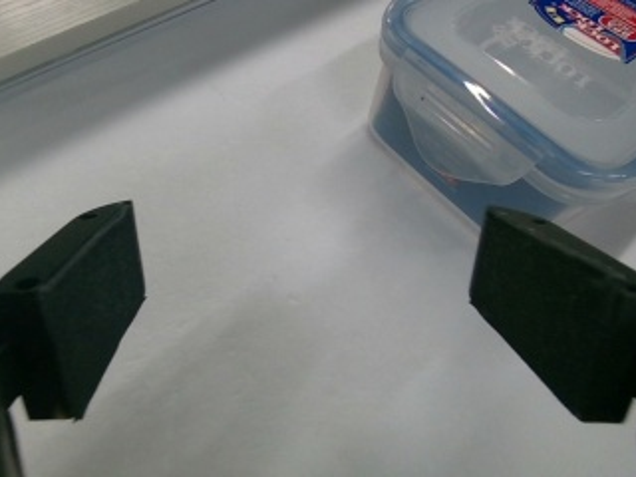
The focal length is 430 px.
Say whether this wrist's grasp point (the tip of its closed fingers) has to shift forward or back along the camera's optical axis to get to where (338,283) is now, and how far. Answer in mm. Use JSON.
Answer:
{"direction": "forward", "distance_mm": 35}

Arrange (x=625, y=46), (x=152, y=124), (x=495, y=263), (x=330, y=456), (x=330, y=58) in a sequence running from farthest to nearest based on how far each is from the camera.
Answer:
1. (x=330, y=58)
2. (x=152, y=124)
3. (x=625, y=46)
4. (x=330, y=456)
5. (x=495, y=263)

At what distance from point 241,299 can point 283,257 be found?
21 mm

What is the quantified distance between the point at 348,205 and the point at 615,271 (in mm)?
97

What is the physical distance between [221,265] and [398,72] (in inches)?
3.38

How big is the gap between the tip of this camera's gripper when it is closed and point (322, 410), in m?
0.050

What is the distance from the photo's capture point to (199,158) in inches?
6.49

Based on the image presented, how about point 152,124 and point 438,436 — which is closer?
point 438,436

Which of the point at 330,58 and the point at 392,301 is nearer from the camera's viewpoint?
the point at 392,301

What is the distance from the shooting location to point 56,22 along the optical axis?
17.2cm

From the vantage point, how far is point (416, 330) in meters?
0.143

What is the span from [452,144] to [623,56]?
57 millimetres

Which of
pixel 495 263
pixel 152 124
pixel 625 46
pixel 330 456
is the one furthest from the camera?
pixel 152 124

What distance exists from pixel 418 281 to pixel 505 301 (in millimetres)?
55

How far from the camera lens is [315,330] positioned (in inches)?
5.41

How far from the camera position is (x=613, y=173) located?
119 mm

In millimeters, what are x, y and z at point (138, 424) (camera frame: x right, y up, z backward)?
(-50, -52, -116)

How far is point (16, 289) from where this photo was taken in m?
0.063

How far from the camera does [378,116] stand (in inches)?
6.83

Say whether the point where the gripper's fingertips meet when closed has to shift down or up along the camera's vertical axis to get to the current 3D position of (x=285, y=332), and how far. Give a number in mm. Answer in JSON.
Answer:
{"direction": "down", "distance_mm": 28}

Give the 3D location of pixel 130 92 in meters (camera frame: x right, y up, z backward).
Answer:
(-0.080, 0.062, -0.177)

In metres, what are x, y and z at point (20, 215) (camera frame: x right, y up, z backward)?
(-0.104, 0.008, -0.142)

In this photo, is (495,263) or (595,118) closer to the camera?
(495,263)

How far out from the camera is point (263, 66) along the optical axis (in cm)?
19.5

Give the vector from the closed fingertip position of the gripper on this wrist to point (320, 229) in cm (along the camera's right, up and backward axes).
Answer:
(0.1, 0.5, -4.5)

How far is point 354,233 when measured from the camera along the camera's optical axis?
0.158 m

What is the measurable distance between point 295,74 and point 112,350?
0.150 m
